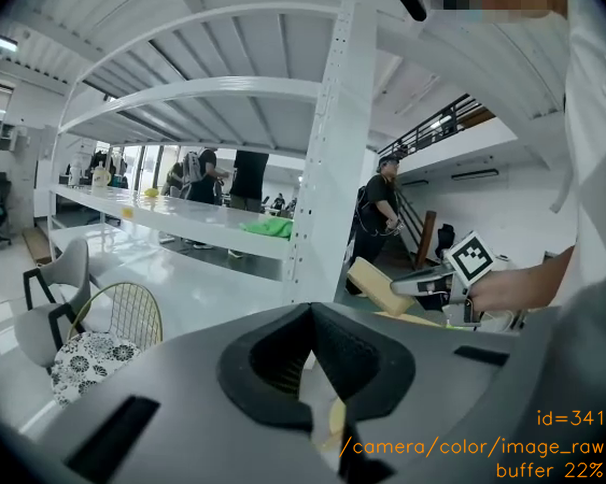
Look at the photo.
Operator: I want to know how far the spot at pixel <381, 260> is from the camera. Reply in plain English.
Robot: The camera is 3048 millimeters from the spot at pixel <381, 260>.
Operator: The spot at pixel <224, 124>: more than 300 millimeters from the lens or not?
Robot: yes
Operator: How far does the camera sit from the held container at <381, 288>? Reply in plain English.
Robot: About 327 millimeters from the camera.
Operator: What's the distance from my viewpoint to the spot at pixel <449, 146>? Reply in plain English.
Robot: Its depth is about 2155 millimeters.
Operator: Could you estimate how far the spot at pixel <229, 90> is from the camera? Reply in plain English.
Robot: 316 millimeters, roughly.
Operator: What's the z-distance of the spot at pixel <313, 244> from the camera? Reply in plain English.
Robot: 877 millimeters, roughly.
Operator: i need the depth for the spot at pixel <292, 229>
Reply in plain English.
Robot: Looks like 398 millimeters.
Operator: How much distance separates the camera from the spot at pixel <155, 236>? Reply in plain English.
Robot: 2043 millimeters, roughly.
